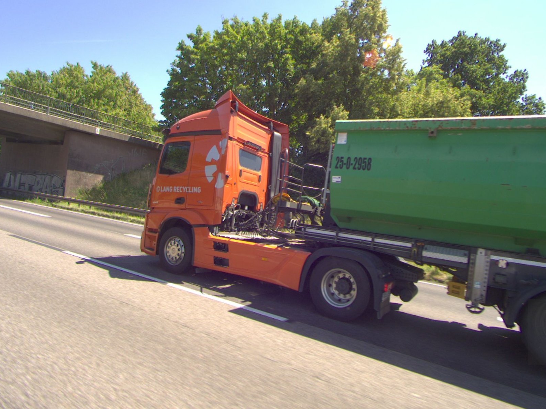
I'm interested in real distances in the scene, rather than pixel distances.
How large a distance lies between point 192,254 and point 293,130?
143 inches

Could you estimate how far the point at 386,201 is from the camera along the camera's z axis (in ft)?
17.1

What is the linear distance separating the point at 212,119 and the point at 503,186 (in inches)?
215

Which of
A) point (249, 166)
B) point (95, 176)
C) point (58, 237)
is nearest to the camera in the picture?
point (249, 166)

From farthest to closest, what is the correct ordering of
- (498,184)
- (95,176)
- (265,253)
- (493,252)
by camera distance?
1. (95,176)
2. (265,253)
3. (493,252)
4. (498,184)

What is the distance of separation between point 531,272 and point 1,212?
19839mm

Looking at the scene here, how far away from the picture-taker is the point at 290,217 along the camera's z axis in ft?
23.0

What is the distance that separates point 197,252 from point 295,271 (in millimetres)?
2260

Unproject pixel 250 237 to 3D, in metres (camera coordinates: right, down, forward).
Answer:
(-0.46, 0.64, 6.83)

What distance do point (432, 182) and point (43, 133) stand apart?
30.7m

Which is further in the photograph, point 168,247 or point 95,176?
point 95,176

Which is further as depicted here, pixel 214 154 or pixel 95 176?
pixel 95 176

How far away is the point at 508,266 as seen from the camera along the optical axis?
434 centimetres

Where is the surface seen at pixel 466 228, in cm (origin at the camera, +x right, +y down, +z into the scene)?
(278, 33, 476)

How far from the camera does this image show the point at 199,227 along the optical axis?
7.22m

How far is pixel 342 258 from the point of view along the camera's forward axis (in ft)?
18.4

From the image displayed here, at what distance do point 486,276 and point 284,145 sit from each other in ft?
15.4

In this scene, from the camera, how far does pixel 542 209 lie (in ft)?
13.7

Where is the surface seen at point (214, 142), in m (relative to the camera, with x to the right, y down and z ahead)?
(-1.22, -1.24, 7.13)

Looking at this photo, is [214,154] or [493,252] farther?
[214,154]

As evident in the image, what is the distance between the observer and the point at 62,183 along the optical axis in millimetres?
27752

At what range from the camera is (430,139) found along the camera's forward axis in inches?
192

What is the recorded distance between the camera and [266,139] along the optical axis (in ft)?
22.7
